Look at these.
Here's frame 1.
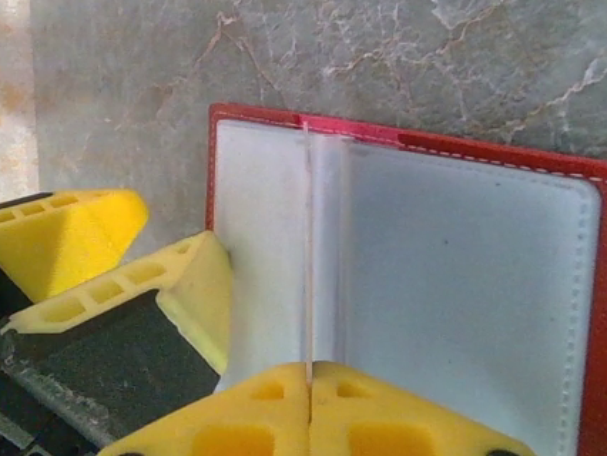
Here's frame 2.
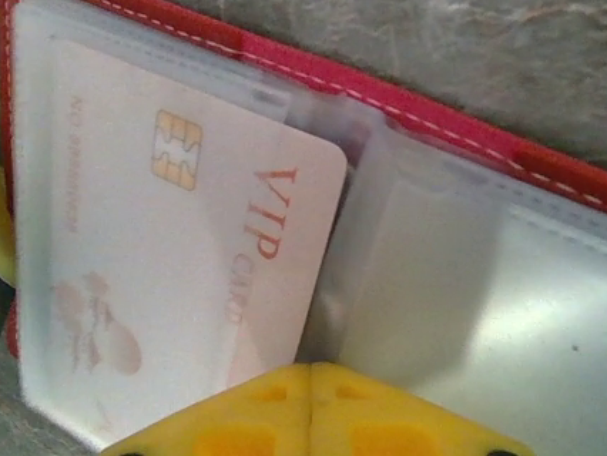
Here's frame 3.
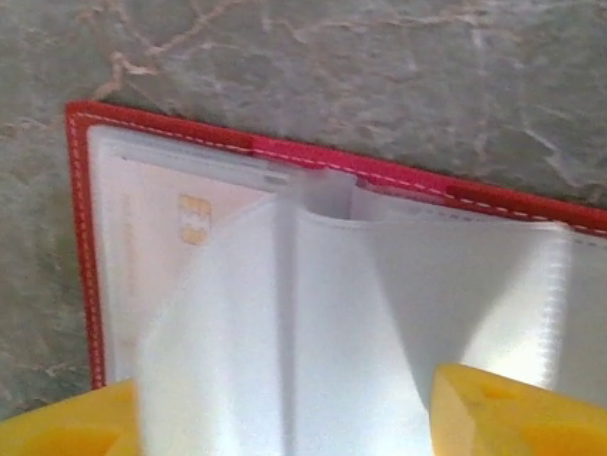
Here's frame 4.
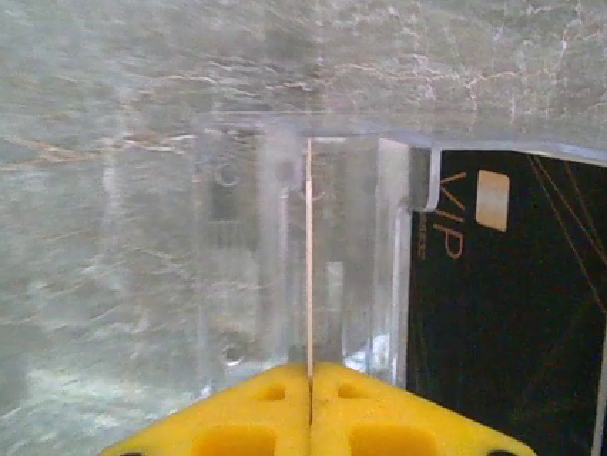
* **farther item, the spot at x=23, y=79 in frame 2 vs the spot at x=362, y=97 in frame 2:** the spot at x=23, y=79 in frame 2
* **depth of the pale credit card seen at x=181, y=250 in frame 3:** 13.7 cm
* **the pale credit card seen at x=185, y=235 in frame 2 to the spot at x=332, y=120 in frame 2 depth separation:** 2.0 cm
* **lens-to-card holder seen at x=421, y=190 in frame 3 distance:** 10.2 cm
